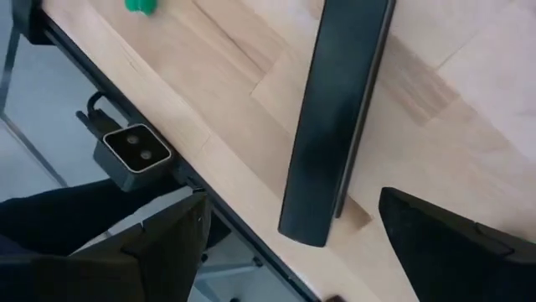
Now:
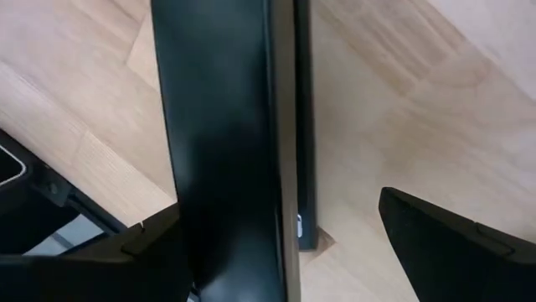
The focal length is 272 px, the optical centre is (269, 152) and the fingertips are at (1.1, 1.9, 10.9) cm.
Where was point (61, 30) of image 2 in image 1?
[211, 71]
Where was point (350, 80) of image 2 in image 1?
[390, 115]
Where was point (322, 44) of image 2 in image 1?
[376, 94]
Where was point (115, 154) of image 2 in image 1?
[229, 150]
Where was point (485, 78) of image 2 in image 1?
[471, 119]
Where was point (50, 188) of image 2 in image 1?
[178, 170]
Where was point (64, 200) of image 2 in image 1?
[184, 179]
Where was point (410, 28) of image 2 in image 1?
[427, 89]
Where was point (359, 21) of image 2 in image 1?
[398, 83]
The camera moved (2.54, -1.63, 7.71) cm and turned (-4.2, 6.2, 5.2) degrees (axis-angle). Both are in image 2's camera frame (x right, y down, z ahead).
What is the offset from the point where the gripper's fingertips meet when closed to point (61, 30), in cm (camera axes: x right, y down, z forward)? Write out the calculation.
Same point in image 1: (211, 71)
Lens distortion: small
Without the rotation = (211, 71) rotated by (4.2, -6.2, -5.2) degrees = (169, 53)
Disparity in x = 169 - 61 = 108 px
Pixels from centre = 169 - 269 = -100 px
Depth = (focal length * move right - pixels from centre * move ahead) / disparity = (272 * 2.54 - (-100) * 7.71) / 108 = (690.88 - (-771)) / 108 = 1461.88 / 108 = 13.5 cm
Right of the camera: about -10.5 cm
Down from the camera: about -6.2 cm
From the fingertips = (right, down, depth) - fingertips = (-10.5, -6.2, 13.5) - (1.1, 1.9, 10.9) = (-11.6, -8.1, 2.6) cm
Between the fingers? no
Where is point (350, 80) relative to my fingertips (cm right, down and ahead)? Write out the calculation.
Same point in image 1: (390, 115)
Lens distortion: small
Without the rotation = (390, 115) rotated by (4.2, -6.2, -5.2) degrees = (353, 87)
Disparity in y = 87 - 80 = 7 px, too small to triangulate
Depth: about 10.2 cm
Right of the camera = (x - centre x) * depth / focal length = (350 - 269) * 10.2 / 272 = 3.0 cm
Down from the camera = (y - centre y) * depth / focal length = (80 - 152) * 10.2 / 272 = -2.7 cm
From the fingertips = (right, down, depth) - fingertips = (3.0, -2.7, 10.2) - (1.1, 1.9, 10.9) = (1.9, -4.6, -0.7) cm
Between the fingers? no
